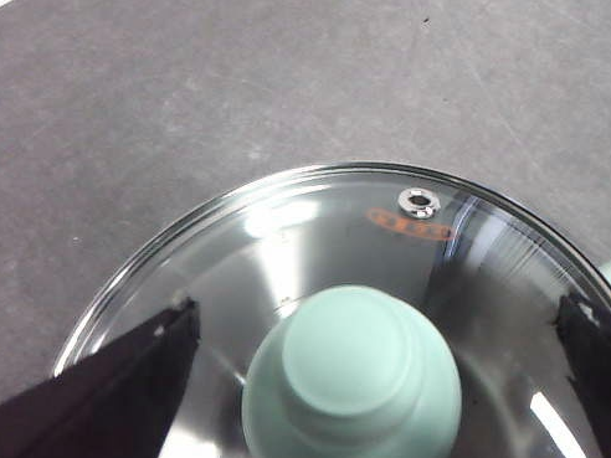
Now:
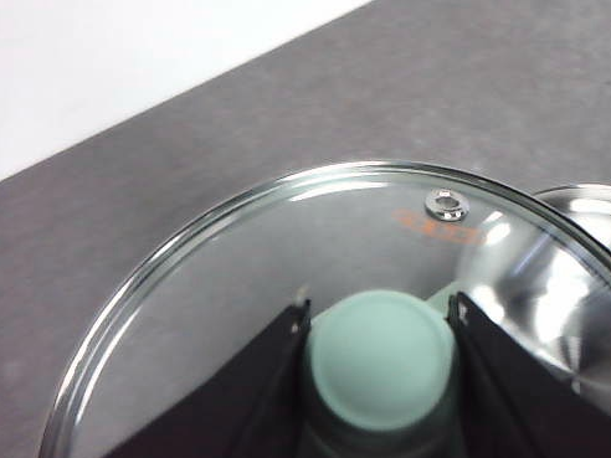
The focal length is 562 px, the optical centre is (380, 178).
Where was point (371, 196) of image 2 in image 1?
moved
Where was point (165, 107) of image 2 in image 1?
out of view
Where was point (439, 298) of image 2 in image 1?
moved
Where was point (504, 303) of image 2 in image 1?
moved
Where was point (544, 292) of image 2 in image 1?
moved
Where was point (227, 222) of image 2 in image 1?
moved
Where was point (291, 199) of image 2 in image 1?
moved
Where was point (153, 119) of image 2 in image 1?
out of view
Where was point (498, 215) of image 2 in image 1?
moved
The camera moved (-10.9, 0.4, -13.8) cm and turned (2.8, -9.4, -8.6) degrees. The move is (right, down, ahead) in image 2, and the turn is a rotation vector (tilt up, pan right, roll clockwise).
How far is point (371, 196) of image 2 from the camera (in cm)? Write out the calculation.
Match in image 1: it moved, so can't triangulate
Depth ≈ 17.6 cm
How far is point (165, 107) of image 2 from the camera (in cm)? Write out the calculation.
Match in image 1: out of view, so can't triangulate
Depth ≈ 60.2 cm
